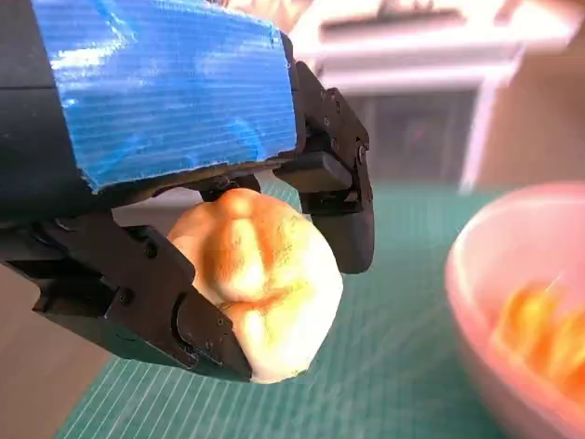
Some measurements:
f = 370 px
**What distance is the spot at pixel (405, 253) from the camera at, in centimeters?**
36.6 cm.

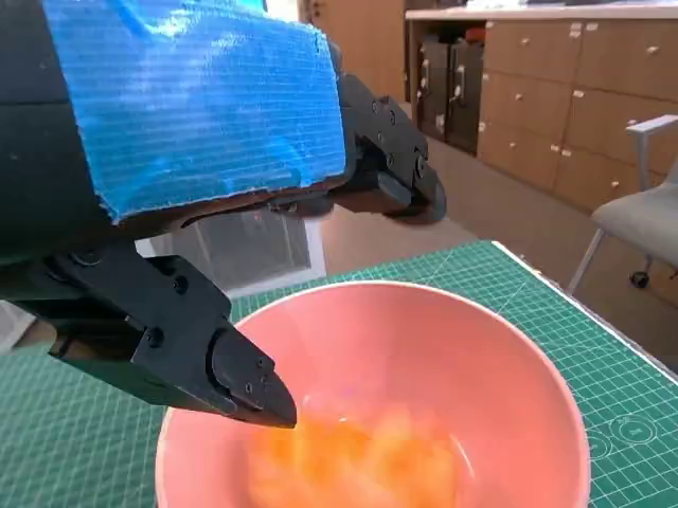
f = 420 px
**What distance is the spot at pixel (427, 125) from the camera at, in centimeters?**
337.4 cm.

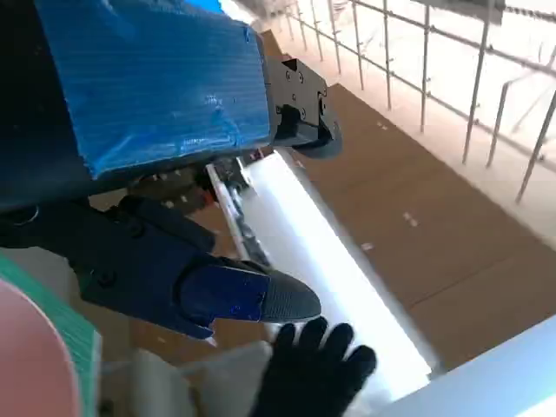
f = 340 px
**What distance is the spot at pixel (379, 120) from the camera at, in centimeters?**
341.6 cm.

